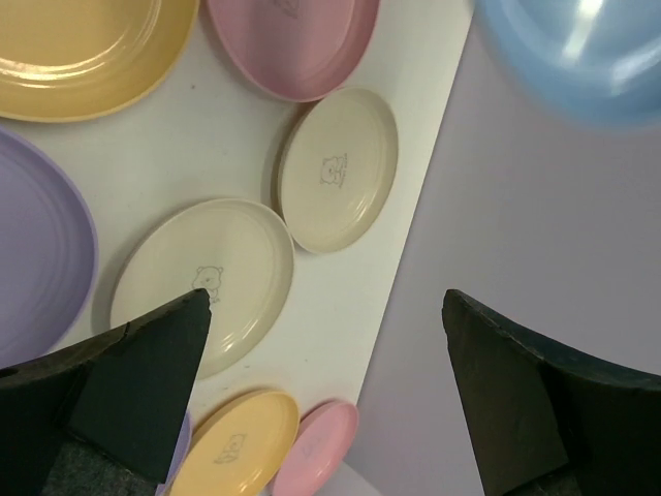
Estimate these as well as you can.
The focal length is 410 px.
Is the spot at pixel <626, 241> in excess of 70 cm from the lens? Return a boolean. Answer: false
Is the spot at pixel <284, 381> less than 110 cm away from where the picture was taken? Return a boolean. Answer: true
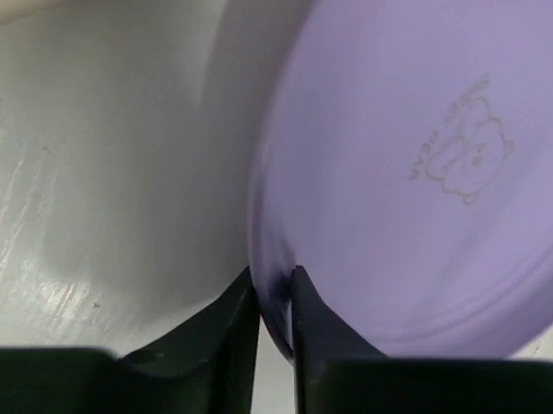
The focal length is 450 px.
Is the spot at pixel <221, 259> in excess of 10 cm from the lens? Return a boolean. Answer: true
Is the spot at pixel <508, 385> less than 5 cm away from where the picture was taken? Return a boolean. Answer: true
